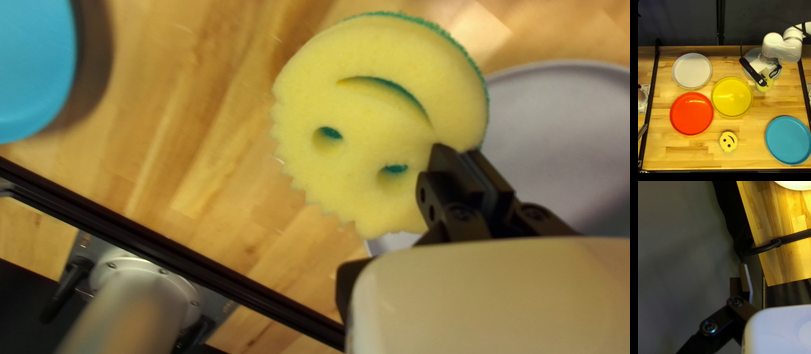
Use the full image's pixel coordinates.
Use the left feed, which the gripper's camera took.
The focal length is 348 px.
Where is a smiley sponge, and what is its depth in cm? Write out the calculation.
Location: (367, 157)
Edges: (319, 205), (432, 24)
Span in the image = √((432 - 319)² + (205 - 24)²) = 213 px
Actual span ≈ 9.4 cm
Distance from the camera = focal length × actual span / span in the image = 348 × 9.4 / 213 = 15.4 cm
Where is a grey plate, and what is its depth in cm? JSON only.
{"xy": [557, 131], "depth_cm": 25.5}
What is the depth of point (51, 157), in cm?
31.1
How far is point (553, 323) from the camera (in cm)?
6.1
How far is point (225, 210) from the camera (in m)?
0.328
